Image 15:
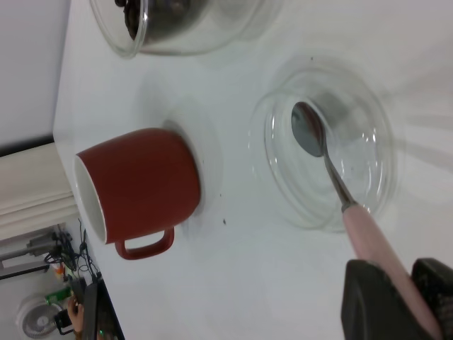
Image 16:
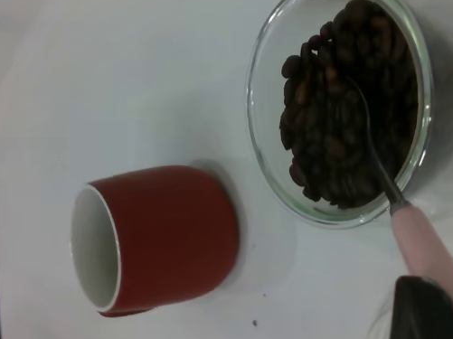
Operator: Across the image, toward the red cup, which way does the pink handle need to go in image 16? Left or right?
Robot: left
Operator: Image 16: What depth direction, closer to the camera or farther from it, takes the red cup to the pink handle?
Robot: closer
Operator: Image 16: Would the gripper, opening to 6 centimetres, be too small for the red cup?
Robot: Yep
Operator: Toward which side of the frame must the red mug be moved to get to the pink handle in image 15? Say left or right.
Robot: right
